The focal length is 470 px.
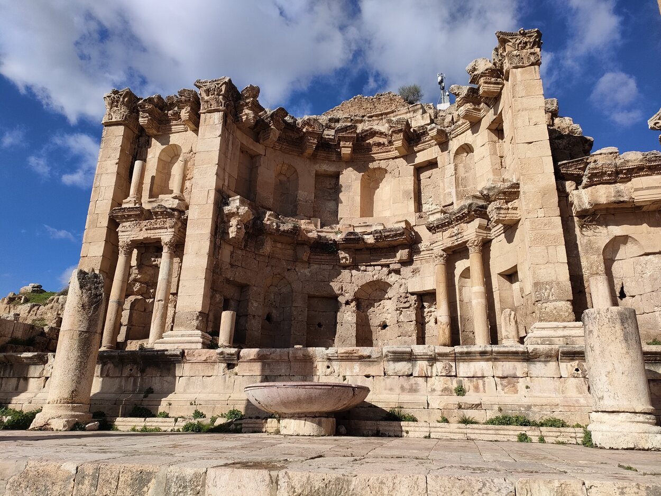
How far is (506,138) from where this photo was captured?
591 inches

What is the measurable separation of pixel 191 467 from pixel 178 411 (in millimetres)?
7530

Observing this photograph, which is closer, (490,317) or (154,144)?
(490,317)

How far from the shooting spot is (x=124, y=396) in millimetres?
11227

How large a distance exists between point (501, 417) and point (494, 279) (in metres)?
6.43

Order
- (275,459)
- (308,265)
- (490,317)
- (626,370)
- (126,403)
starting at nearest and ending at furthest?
1. (275,459)
2. (626,370)
3. (126,403)
4. (490,317)
5. (308,265)

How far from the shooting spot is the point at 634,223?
40.9ft

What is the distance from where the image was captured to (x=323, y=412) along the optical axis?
8414mm

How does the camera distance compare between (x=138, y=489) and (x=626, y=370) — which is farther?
(x=626, y=370)

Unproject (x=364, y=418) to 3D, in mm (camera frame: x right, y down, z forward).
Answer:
(693, 3455, 9484)

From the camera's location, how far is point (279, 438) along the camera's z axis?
24.6 ft

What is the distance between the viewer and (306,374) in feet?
34.4

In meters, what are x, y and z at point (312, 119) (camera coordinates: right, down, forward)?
(-0.75, -5.26, 19.14)

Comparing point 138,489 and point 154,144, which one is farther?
point 154,144

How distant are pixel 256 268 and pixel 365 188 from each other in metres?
5.89

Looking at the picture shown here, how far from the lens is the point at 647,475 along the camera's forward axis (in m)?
3.73

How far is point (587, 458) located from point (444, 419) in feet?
13.5

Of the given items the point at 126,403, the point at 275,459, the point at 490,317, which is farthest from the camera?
the point at 490,317

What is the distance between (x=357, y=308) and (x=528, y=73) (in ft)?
31.4

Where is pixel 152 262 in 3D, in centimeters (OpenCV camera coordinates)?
(-613, 48, 1602)

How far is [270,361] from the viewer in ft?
35.4

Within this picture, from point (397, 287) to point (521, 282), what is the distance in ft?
16.8

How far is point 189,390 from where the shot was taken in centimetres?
1118
